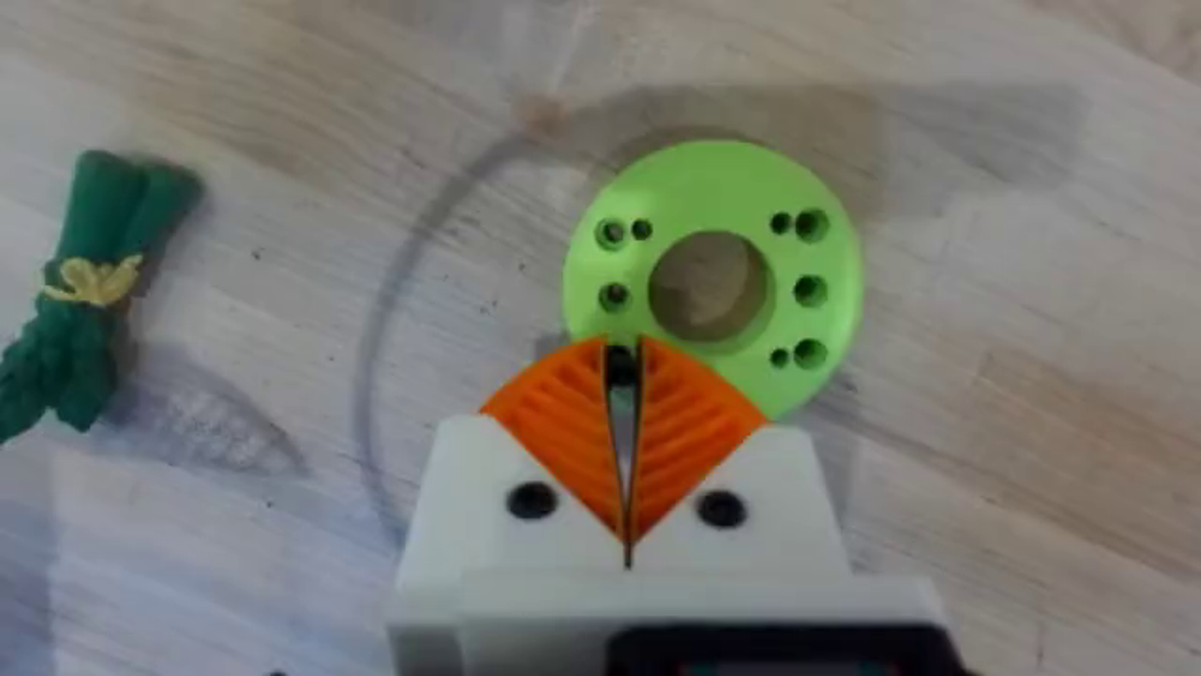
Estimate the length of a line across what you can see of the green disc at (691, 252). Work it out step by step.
Actual size ≈ 8.8 cm
Opposite edges: (585, 210), (859, 319)
Apparent size = √((859 - 585)² + (319 - 210)²) = 295 px
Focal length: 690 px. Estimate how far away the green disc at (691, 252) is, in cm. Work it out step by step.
Distance = focal length · actual size / apparent size = 690 · 8.8 / 295 = 20.6 cm
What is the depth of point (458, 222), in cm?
22.3
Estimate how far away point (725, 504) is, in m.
0.143
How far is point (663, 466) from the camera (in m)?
0.157
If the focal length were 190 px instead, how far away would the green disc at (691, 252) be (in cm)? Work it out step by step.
Distance = focal length · actual size / apparent size = 190 · 8.8 / 295 = 5.7 cm
